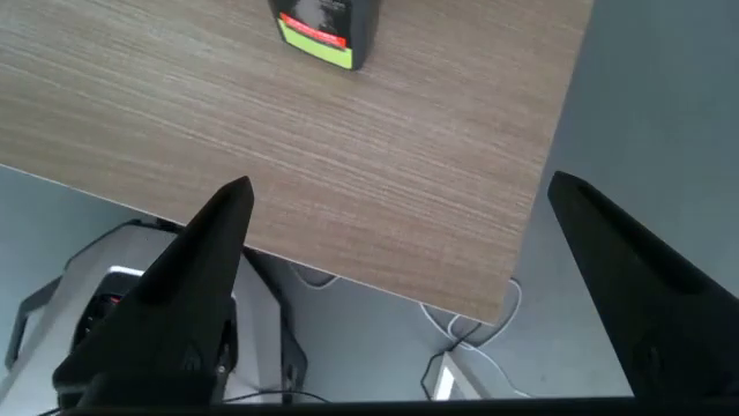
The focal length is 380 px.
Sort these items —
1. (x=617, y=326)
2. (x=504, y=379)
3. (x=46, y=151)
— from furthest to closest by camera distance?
(x=504, y=379)
(x=46, y=151)
(x=617, y=326)

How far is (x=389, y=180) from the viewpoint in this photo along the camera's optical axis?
291 mm

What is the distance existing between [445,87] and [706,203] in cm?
123.1

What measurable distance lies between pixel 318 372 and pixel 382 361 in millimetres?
185

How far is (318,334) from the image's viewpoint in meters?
1.04

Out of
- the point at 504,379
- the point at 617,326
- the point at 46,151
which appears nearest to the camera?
the point at 617,326

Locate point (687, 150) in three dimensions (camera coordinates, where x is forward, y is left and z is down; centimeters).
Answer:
(109.4, -93.1, -16.3)

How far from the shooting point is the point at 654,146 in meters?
1.08

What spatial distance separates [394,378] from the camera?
1059 mm

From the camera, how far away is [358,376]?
105.5 centimetres

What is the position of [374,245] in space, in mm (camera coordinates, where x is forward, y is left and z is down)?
(292, -4, 30)

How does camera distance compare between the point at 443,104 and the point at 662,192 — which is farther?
the point at 662,192

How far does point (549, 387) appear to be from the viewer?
43.27 inches

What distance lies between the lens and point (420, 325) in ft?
3.46

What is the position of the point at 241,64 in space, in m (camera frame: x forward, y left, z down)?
(0.283, 0.096, -0.107)

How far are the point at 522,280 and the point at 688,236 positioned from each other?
0.51 m

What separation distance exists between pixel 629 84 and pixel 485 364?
0.90 metres

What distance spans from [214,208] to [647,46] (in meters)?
1.36

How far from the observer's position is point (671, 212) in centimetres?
108.3

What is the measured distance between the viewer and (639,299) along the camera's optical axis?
3.23 inches

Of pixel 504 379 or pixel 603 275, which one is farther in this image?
pixel 504 379

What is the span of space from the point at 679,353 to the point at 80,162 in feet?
1.13

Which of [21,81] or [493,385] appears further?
[493,385]
